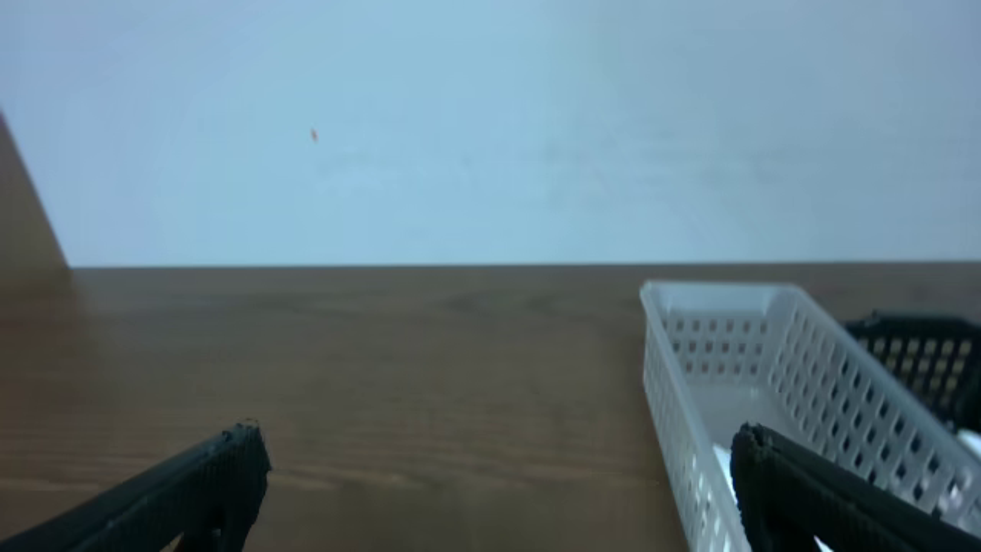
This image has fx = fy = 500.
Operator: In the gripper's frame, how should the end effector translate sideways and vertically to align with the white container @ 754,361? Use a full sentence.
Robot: The sideways and vertical offset from the gripper's axis to the white container @ 754,361 is 21.8 centimetres right and 17.4 centimetres down.
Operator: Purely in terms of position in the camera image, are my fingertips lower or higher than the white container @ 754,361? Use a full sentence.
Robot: In the camera image, the fingertips appear lower than the white container @ 754,361.
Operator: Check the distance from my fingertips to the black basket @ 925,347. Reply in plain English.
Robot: Straight-line range from the fingertips to the black basket @ 925,347: 41.0 centimetres.
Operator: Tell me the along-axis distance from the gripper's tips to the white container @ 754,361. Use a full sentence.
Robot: Counting only the direction the gripper points, the white container @ 754,361 is ahead of the jaw tips by 27.2 centimetres.
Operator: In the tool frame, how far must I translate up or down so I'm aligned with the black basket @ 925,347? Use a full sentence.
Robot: The up/down move of the end effector in its own frame that lines it up with the black basket @ 925,347 is 13.2 centimetres down.
